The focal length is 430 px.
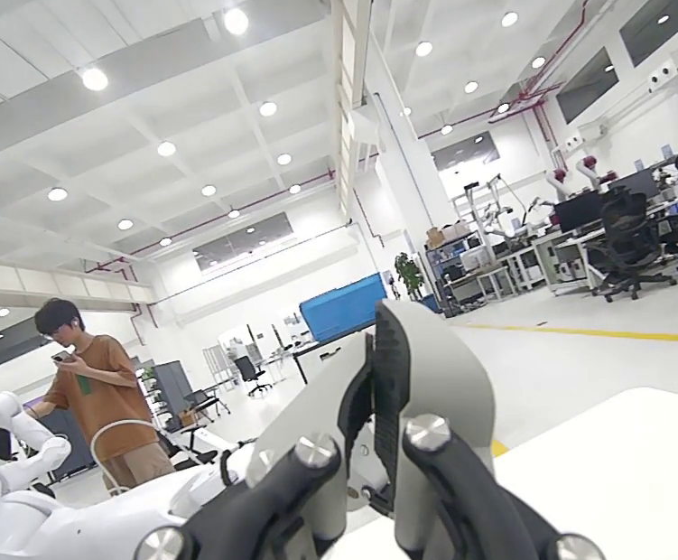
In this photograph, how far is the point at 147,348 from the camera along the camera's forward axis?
21.441 ft

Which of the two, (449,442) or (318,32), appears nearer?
(449,442)

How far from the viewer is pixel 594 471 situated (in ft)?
1.597

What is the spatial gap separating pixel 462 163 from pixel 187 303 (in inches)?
188.68

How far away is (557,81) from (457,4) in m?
2.697

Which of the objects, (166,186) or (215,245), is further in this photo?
(215,245)

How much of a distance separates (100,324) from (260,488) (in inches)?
294.22

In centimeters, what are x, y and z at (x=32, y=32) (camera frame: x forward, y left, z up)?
(362.7, 243.7, 198.7)

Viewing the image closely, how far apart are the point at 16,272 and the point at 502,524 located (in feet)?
24.517

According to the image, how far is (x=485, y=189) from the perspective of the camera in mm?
6725

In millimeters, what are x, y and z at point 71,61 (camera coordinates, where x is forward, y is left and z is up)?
(4011, 2324, 1930)

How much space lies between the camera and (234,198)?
277.52 inches

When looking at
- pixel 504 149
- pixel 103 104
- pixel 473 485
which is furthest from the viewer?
pixel 504 149

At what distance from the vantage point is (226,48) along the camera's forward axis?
4680mm

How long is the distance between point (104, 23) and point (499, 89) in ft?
18.232

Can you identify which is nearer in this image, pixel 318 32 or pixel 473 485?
pixel 473 485

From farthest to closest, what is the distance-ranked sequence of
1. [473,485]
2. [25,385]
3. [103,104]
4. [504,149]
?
1. [504,149]
2. [25,385]
3. [103,104]
4. [473,485]

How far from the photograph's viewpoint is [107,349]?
80.72 inches

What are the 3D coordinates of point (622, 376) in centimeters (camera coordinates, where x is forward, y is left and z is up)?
(244.6, -170.7, -55.4)

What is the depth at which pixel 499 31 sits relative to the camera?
19.053 ft

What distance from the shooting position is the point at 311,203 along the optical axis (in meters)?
7.020

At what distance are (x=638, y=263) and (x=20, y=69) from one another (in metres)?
5.916

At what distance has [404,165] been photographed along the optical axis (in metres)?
5.857
